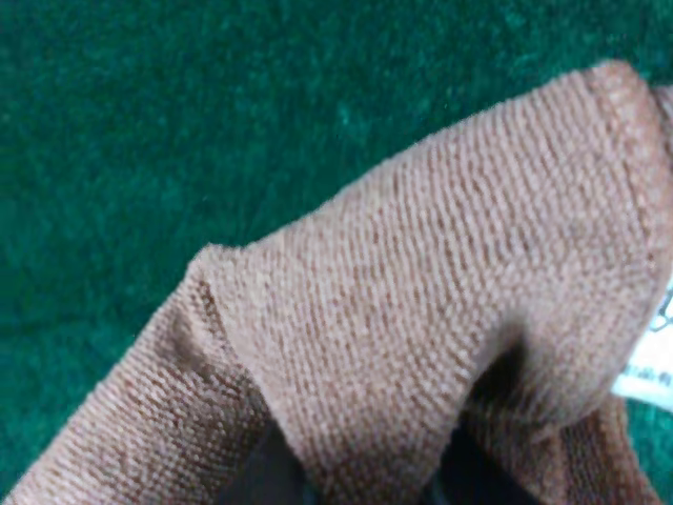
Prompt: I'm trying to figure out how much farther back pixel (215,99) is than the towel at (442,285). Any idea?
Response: 15.5 centimetres behind.

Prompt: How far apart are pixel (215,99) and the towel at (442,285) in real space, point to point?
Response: Around 17.7 centimetres, point to point.

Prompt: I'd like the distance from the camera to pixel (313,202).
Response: Depth: 24.6 centimetres.

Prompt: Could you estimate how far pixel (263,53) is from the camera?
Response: 23.1 centimetres, roughly.

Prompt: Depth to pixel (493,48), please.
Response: Looks like 21.8 centimetres.

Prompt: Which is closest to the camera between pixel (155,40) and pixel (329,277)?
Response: Pixel (329,277) sits closer.

